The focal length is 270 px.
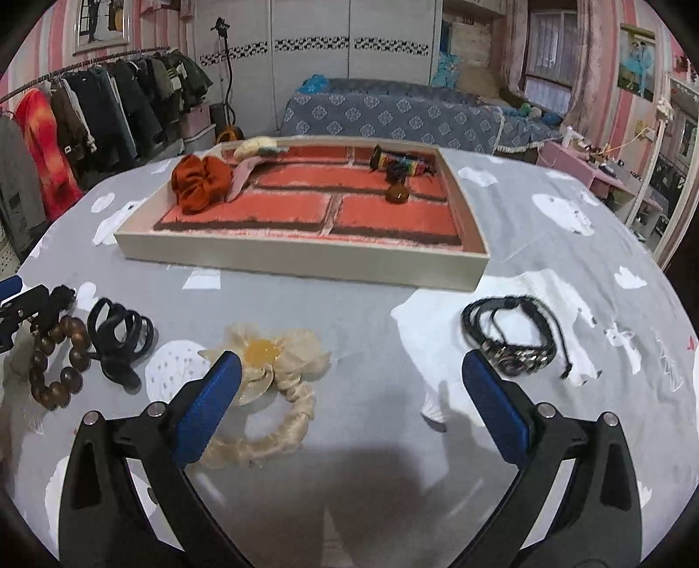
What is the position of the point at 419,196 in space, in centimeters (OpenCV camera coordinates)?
(7.7, -8.9, 28.1)

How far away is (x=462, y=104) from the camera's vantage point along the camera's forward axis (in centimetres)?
128.8

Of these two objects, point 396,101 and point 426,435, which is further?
point 396,101

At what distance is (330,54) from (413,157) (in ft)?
10.62

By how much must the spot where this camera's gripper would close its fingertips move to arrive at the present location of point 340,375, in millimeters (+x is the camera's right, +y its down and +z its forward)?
(-6, 17, 12)

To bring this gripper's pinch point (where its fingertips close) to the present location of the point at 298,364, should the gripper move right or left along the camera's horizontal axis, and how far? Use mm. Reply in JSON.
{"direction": "left", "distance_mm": 26}

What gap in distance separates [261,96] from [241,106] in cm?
29.3

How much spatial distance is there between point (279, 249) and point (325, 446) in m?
0.12

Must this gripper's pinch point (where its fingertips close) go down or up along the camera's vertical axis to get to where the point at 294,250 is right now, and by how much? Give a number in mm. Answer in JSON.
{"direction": "up", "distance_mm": 55}

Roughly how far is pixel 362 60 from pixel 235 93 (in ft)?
5.28

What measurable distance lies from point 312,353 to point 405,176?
244 millimetres

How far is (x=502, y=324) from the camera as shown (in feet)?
0.53

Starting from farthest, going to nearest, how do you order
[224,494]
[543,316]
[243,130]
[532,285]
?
[243,130]
[532,285]
[543,316]
[224,494]

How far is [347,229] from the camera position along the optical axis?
235 mm

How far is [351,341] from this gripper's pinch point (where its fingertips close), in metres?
0.03

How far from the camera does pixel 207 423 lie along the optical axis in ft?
0.23

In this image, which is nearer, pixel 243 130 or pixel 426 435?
pixel 426 435

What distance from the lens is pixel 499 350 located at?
13.8 centimetres

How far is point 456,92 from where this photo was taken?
2445 millimetres

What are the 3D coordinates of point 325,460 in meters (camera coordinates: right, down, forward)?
(-0.011, 0.087, 0.107)

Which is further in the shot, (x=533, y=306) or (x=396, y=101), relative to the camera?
(x=396, y=101)

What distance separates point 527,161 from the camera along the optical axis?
1.43m

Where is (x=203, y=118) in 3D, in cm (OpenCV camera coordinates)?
(-155.8, -170.5, 221.3)

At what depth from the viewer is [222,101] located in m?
2.55

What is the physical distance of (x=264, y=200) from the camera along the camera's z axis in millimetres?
274

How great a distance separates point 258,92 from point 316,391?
3.62 meters

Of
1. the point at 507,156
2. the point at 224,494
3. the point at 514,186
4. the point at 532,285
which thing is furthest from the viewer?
the point at 507,156
